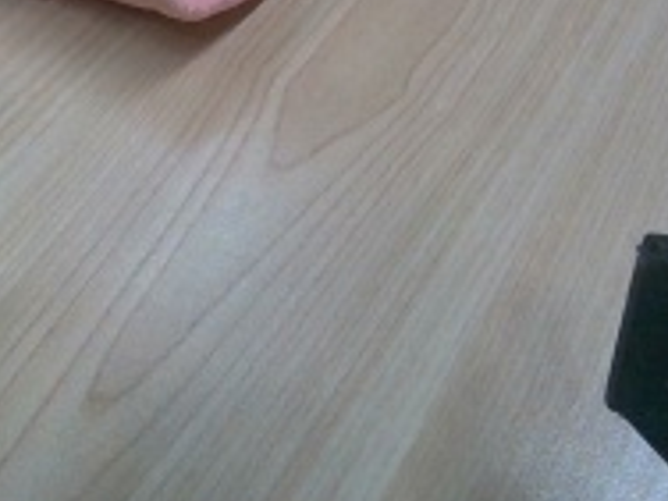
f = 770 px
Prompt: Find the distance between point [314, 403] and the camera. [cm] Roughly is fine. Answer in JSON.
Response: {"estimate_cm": 13}

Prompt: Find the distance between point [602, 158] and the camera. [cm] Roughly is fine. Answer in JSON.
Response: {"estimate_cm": 16}

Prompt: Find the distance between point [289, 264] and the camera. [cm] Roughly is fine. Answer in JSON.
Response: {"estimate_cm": 14}

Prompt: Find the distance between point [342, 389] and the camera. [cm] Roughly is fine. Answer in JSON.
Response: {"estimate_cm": 13}

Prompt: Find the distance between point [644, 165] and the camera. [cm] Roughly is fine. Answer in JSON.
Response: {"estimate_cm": 16}

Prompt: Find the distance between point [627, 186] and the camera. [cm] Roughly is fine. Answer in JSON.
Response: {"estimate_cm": 16}

